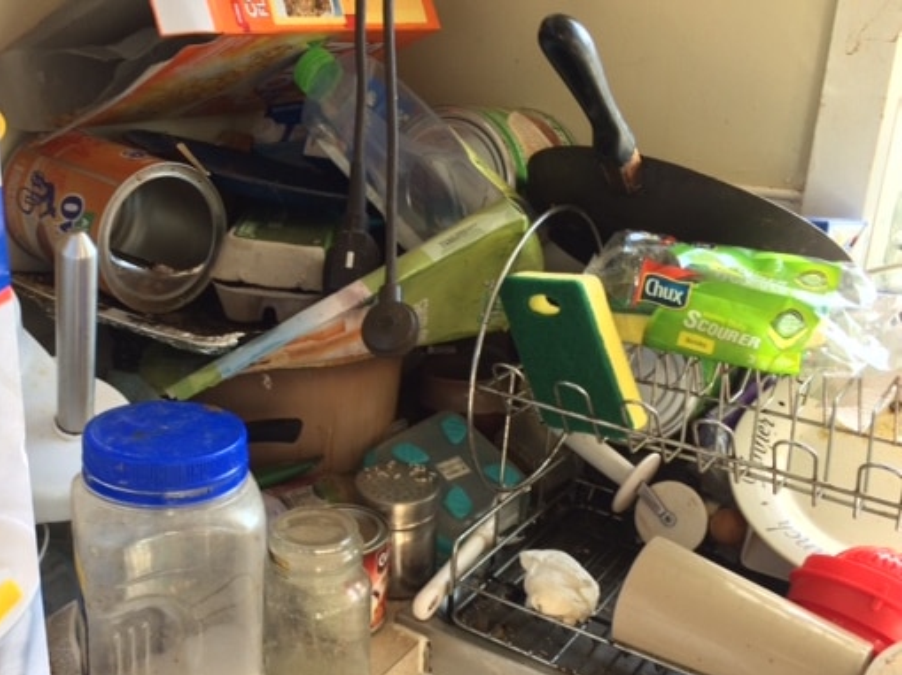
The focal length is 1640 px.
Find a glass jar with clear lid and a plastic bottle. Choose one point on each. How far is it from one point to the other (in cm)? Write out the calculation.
Glass jar with clear lid: pixel (316, 610), depth ≈ 123.5 cm
Plastic bottle: pixel (419, 146), depth ≈ 146.6 cm
Difference in the image plane ≈ 39.1 cm
Depth difference = 146.6 - 123.5 = 23.1 cm
Straight-line distance = √(difference in the image plane² + depth difference²) = √(39.1² + 23.1²) = 45.4 cm
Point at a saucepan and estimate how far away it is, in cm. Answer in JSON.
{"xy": [642, 178], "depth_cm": 137.1}
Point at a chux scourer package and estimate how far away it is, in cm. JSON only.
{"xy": [739, 305], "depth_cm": 118.0}
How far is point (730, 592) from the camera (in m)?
1.213
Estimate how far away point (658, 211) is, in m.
1.379
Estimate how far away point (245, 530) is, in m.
1.170
